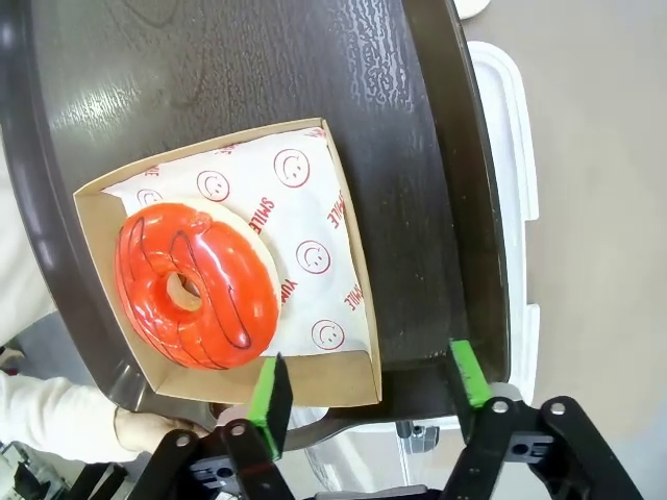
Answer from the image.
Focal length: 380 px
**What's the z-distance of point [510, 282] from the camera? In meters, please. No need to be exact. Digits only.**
0.39

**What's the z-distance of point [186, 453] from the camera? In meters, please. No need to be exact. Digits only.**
0.09

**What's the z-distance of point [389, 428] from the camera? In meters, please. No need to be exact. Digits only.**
0.49

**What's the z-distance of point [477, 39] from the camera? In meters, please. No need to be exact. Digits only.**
0.31

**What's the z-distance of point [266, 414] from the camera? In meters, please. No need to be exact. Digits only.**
0.10

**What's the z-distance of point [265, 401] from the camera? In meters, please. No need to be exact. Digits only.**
0.11

